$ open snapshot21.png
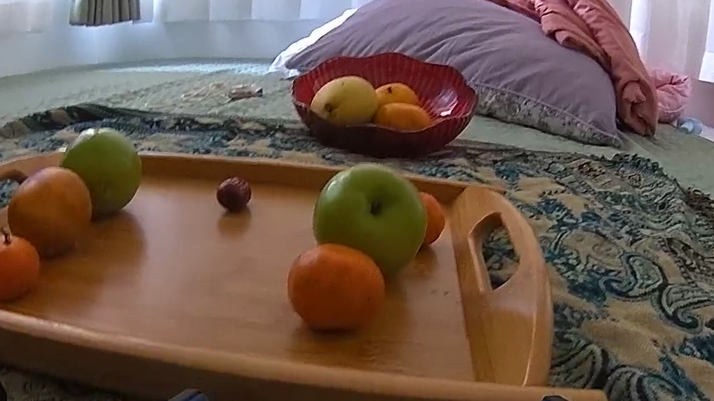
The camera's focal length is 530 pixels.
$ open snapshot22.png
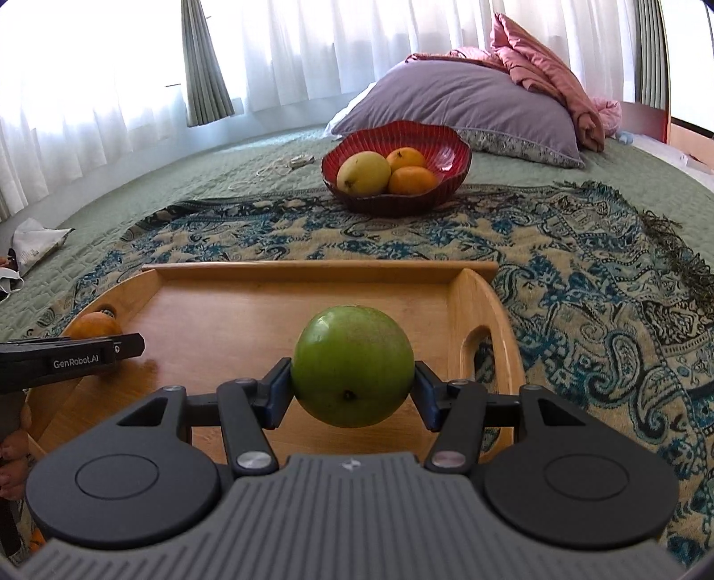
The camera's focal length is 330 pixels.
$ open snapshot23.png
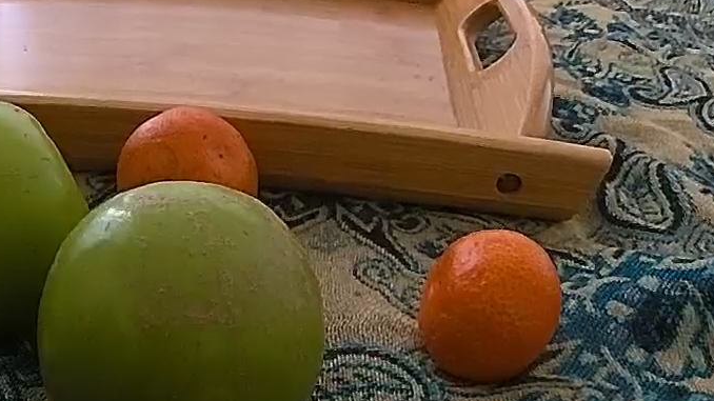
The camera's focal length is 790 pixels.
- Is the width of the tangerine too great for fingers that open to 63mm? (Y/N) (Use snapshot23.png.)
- N
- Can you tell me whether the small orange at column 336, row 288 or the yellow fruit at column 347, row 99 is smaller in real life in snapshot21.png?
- the small orange
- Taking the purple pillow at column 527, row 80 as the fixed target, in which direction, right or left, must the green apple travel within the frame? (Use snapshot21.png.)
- right
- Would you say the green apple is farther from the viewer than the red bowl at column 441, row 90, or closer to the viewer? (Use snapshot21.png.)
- closer
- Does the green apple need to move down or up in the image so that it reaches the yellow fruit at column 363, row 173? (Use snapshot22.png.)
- up
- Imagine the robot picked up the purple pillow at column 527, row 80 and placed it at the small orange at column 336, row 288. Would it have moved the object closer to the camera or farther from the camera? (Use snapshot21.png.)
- closer
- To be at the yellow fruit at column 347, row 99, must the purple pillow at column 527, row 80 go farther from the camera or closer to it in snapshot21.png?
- closer
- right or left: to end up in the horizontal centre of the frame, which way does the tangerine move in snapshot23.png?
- left
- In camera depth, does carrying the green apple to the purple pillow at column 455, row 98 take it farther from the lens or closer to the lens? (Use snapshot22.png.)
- farther
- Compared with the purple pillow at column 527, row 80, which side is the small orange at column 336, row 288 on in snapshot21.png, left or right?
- left
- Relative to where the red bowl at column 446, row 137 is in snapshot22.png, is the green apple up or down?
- down
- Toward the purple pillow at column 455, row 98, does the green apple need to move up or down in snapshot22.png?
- up
